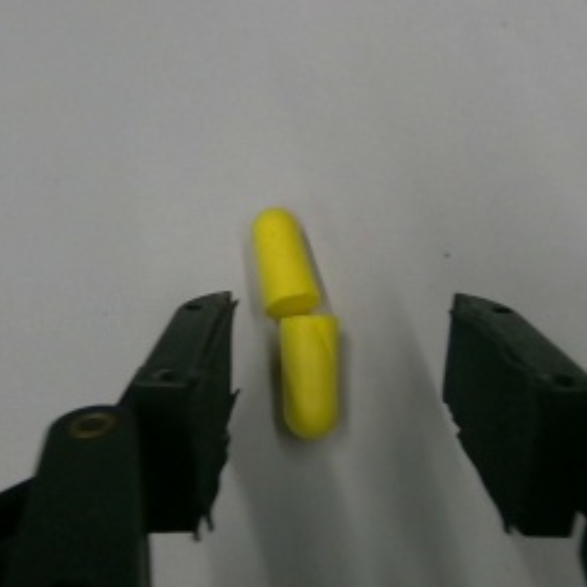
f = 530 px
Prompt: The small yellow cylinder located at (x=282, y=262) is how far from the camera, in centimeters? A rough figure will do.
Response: Approximately 11 cm

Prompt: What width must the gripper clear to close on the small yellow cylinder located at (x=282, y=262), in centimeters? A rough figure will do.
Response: Approximately 1 cm

